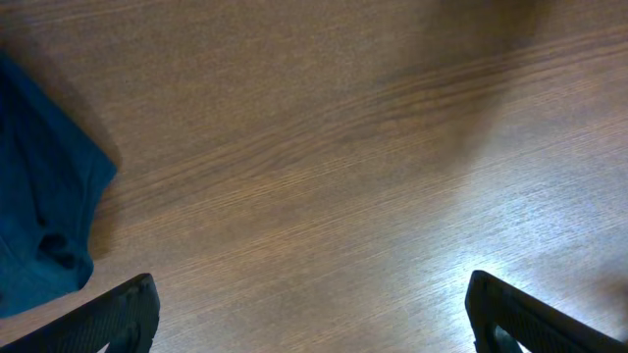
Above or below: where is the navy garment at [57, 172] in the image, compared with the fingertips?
above
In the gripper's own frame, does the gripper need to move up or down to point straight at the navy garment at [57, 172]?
down
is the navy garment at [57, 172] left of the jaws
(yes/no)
yes
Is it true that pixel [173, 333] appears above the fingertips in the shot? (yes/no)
no
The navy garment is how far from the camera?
0.244 m
